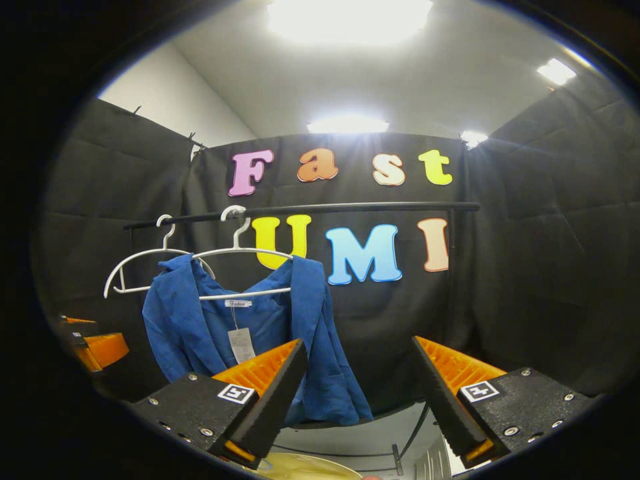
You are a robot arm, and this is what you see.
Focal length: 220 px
Give an estimate of the distance between pixel (450,109) and pixel (227,146). Report lengths in cm. Roughly is fine. Answer in JSON.
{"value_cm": 259}

How far into the scene is pixel (450,109), counting from the camera in cm? Roughly is fine. Answer in JSON.
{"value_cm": 183}

distance from camera to pixel (337,394) in cm? Roughly is fine. Answer in JSON.
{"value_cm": 36}

Where along the depth axis is pixel (213,349), counting from the camera in cm? Roughly is fine. Answer in JSON.
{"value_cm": 27}

